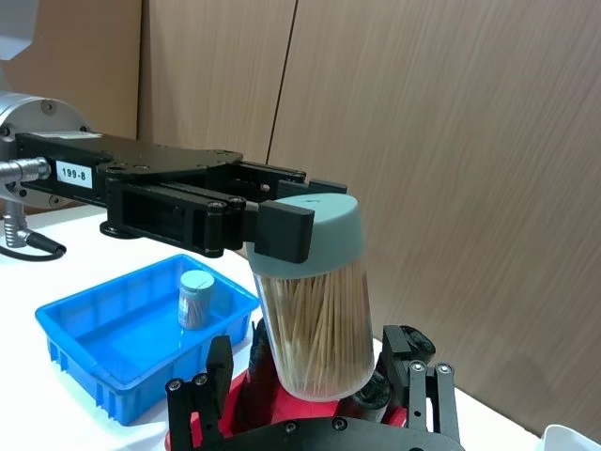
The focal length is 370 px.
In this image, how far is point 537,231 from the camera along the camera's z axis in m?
0.475

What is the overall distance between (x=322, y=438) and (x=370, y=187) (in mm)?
520

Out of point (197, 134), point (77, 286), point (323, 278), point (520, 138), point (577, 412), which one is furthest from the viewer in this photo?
point (197, 134)

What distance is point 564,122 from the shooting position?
0.435 metres

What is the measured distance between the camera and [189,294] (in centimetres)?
53.2

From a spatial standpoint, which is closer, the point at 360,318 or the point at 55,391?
the point at 360,318

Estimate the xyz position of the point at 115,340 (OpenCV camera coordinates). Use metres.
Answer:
(-0.255, 0.160, 0.513)

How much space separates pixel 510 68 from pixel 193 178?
1.528 ft

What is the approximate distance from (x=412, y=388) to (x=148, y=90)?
0.891 m

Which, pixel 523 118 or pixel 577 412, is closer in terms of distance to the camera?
pixel 523 118

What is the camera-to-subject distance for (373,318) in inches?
25.47

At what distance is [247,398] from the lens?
1.314 feet

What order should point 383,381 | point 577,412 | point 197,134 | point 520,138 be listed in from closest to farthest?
point 383,381 → point 520,138 → point 577,412 → point 197,134

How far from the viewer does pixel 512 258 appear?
499 mm

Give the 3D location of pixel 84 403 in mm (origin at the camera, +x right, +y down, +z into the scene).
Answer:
(-249, 206, 425)

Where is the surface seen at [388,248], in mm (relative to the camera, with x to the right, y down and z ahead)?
(145, 36, 600)

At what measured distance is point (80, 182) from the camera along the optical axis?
15.8 centimetres

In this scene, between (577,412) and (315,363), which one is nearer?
(315,363)

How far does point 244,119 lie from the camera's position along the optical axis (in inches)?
27.95

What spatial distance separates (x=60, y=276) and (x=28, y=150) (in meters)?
0.542

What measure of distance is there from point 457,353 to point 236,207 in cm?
56.2

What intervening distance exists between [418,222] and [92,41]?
2.368 feet

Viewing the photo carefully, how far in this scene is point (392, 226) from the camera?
0.589 meters
